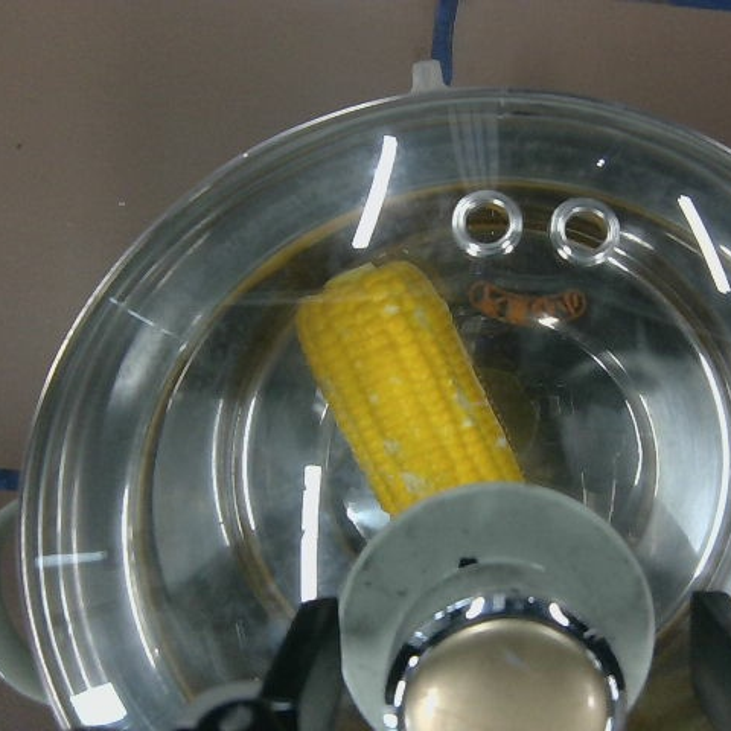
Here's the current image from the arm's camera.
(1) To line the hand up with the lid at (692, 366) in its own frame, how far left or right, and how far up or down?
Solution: 2.8 inches right, 1.8 inches up
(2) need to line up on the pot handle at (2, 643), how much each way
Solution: 5.7 inches left, 1.1 inches down
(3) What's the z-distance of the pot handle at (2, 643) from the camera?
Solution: 8.1 inches
